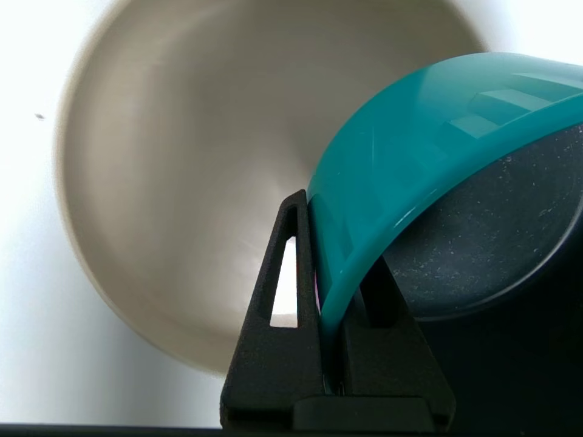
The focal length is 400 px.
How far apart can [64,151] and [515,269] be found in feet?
0.620

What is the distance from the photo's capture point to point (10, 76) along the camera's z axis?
0.198 meters

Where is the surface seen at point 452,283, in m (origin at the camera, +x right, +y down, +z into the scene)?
(0.050, 0.020, 0.125)

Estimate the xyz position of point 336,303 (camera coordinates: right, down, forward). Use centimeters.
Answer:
(0.7, 1.3, 6.3)

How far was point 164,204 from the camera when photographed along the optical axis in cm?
21.4

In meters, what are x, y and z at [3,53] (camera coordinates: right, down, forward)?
(-0.146, -0.084, 0.196)

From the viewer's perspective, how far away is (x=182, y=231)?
0.218m

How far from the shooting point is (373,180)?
0.067 meters

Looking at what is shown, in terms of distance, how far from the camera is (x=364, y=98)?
211 mm

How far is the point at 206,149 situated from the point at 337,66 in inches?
3.20

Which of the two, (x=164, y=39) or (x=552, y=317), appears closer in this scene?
(x=552, y=317)

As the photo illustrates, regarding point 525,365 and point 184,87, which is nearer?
point 525,365

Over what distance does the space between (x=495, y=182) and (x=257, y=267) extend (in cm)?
14.3

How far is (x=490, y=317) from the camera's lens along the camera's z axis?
0.125 meters

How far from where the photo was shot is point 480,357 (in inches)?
4.73

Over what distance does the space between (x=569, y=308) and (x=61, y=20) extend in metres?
0.247

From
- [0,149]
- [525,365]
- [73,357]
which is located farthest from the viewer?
[73,357]

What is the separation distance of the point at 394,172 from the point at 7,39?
22.3 centimetres

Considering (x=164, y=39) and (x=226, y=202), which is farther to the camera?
(x=226, y=202)

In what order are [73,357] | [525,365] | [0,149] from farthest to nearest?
[73,357]
[0,149]
[525,365]

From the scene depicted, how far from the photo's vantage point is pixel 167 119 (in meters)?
0.204

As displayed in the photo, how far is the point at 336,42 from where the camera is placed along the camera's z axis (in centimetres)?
20.4

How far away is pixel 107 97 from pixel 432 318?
0.173 metres
